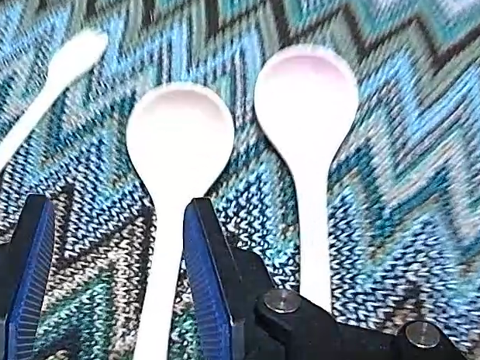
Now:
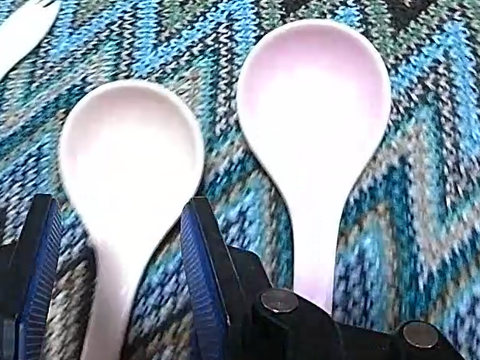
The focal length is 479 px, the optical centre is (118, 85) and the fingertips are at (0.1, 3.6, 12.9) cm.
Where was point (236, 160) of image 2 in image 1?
[251, 145]
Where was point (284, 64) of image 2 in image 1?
[287, 77]
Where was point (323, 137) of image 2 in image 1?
[314, 125]
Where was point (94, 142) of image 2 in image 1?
[153, 128]
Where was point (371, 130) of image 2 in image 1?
[345, 120]
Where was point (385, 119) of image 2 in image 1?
[354, 115]
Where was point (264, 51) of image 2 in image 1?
[271, 70]
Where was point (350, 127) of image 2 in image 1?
[333, 119]
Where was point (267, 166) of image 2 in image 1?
[277, 145]
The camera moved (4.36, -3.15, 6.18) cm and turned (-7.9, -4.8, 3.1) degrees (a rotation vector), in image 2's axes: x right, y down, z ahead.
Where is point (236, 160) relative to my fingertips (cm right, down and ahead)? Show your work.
Same point in image 1: (251, 145)
Lens distortion: small
Corrected for the turn = (251, 145) rotated by (7.9, 4.8, -3.1) degrees = (296, 71)
Parallax in y = 71 − 160 = -89 px
Pixels from centre = 71 − 85 = -14 px
Depth = (focal length × move down − pixels from centre × move ahead) ÷ parallax = (479 × (-3.15) − (-14) × 6.18) ÷ (-89) = (-1508.85 − (-86.52)) ÷ (-89) = -1422.33 ÷ (-89) = 16.0 cm
Right of the camera = (x − centre x) × depth ÷ focal length = (236 − 118) × 16.0 ÷ 479 = 3.9 cm
Down from the camera = (y − centre y) × depth ÷ focal length = (160 − 85) × 16.0 ÷ 479 = 2.5 cm
From the fingertips = (right, down, depth) − fingertips = (3.9, 2.5, 16.0) − (0.1, 3.6, 12.9) = (3.8, -1.1, 3.1) cm
Between the fingers? no
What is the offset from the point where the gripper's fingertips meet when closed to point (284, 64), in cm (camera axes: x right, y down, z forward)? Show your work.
Same point in image 1: (287, 77)
Lens distortion: small
Corrected for the turn = (287, 77) rotated by (7.9, 4.8, -3.1) degrees = (334, -2)
Parallax in y = -2 − 64 = -66 px
Pixels from centre = -2 − 85 = -87 px
Depth = (focal length × move down − pixels from centre × move ahead) ÷ parallax = (479 × (-3.15) − (-87) × 6.18) ÷ (-66) = (-1508.85 − (-537.66)) ÷ (-66) = -971.19 ÷ (-66) = 14.7 cm
Right of the camera ≈ 5.3 cm
Down from the camera ≈ -0.7 cm
From the fingertips = (right, down, depth) − fingertips = (5.3, -0.7, 14.7) − (0.1, 3.6, 12.9) = (5.2, -4.3, 1.8) cm
Between the fingers? no
